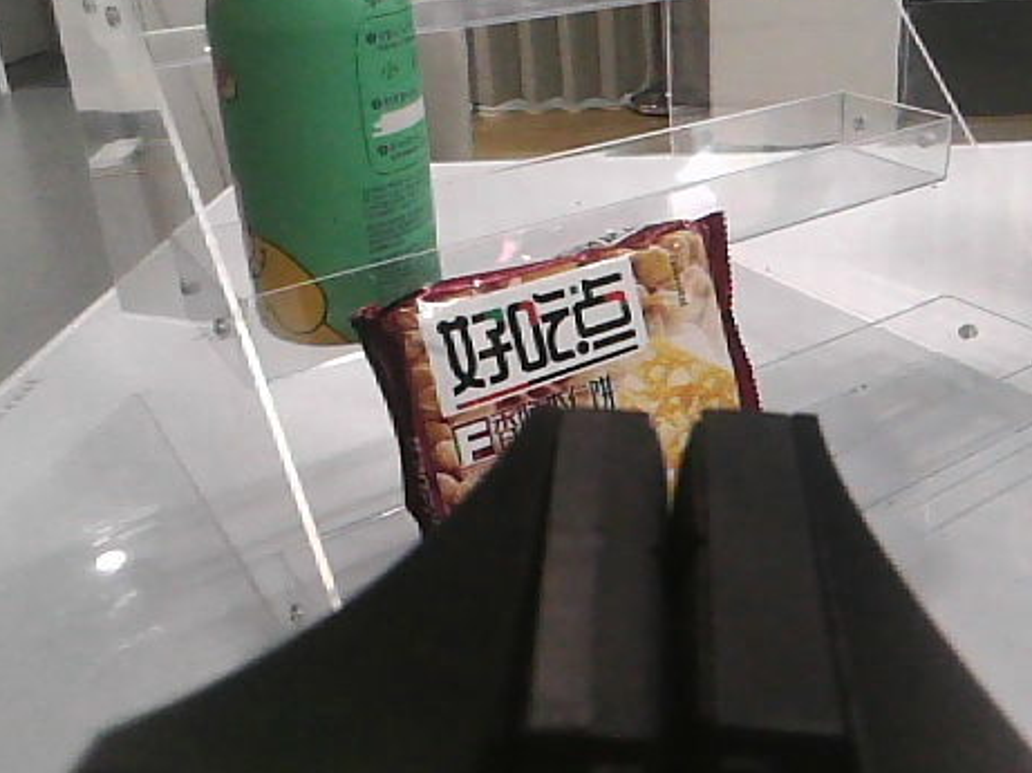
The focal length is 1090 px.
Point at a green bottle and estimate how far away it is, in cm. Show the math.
Location: (316, 43)
Edges: (212, 56), (414, 31)
Apparent span = sqrt((414 - 212)^2 + (56 - 31)^2) = 204 px
Actual span: about 6.3 cm
Depth = focal length * actual span / apparent span = 1090 * 6.3 / 204 = 33.7 cm
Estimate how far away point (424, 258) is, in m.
0.377
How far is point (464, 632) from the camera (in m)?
0.076
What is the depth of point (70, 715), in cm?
35.9
